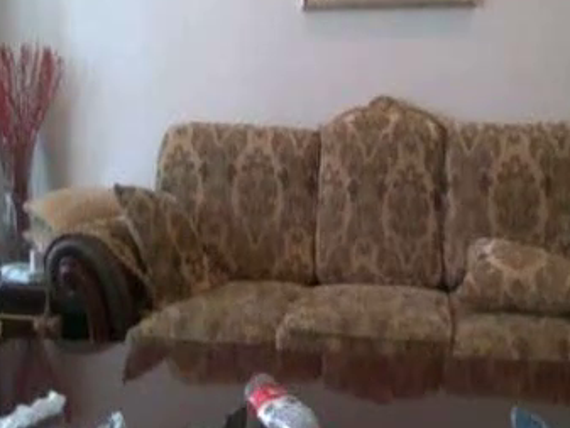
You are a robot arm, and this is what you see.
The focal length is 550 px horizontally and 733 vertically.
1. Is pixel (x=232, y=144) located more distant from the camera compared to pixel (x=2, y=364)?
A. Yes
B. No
A.
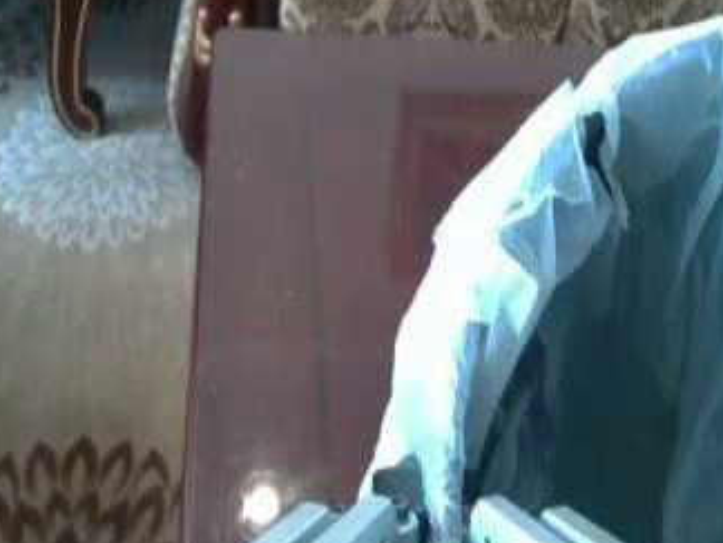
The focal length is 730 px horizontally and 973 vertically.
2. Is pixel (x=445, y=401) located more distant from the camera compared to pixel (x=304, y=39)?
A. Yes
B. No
B.
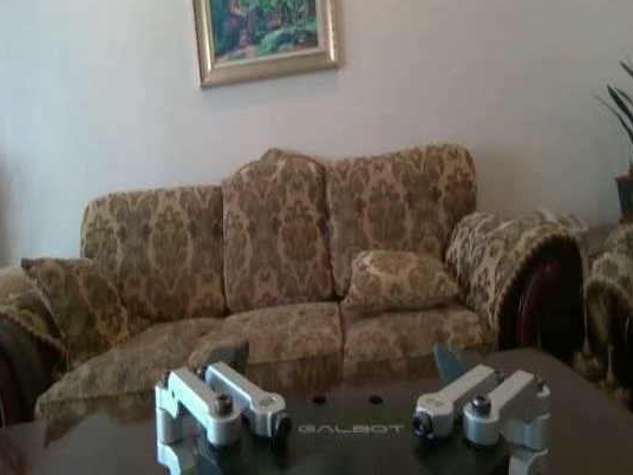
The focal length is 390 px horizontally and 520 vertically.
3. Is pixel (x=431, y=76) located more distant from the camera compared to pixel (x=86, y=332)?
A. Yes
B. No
A.
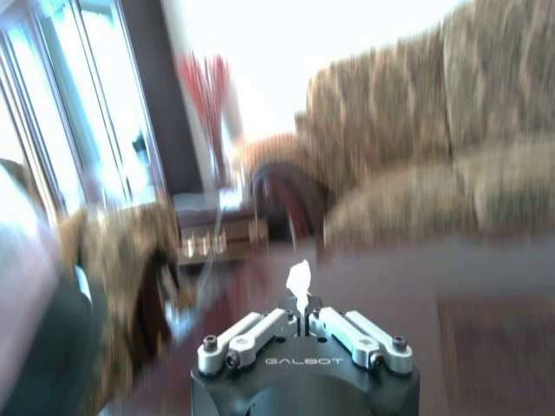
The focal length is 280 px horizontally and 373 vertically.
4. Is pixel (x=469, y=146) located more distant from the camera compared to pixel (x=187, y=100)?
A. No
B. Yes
A.
